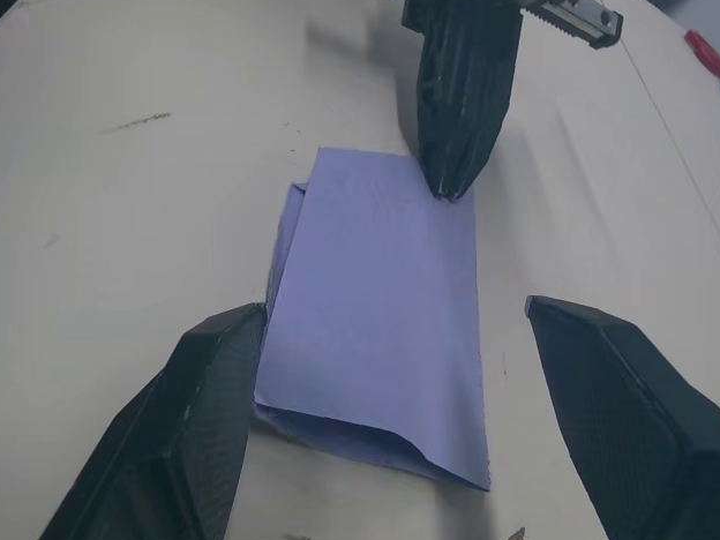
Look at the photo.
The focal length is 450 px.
Prompt: What's the as-the-crow-flies distance from the sheet seen at [379, 316] to point [364, 275]?
Response: 14mm

Prompt: depth from camera for the sheet seen at [379, 316]
Response: 130mm

Prompt: distance camera point [669, 516]
Response: 61mm

